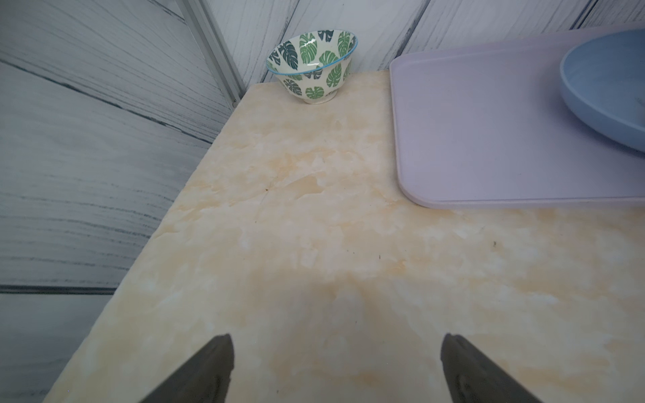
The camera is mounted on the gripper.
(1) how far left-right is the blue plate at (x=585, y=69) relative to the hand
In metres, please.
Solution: 0.271 meters right
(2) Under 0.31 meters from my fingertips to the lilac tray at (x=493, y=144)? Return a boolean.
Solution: True
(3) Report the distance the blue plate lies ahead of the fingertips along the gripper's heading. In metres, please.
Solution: 0.217 meters
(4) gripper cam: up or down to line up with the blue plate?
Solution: Up
